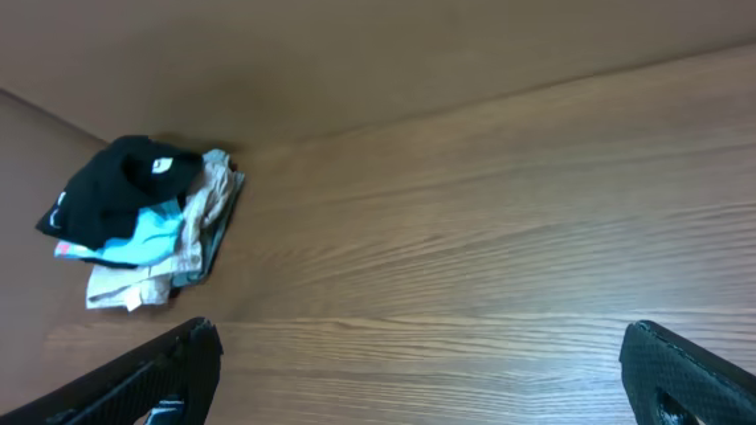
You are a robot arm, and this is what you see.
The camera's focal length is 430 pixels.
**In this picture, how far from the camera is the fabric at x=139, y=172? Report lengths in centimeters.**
approx. 72.7 centimetres

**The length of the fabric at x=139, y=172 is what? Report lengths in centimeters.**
approx. 23.3 centimetres

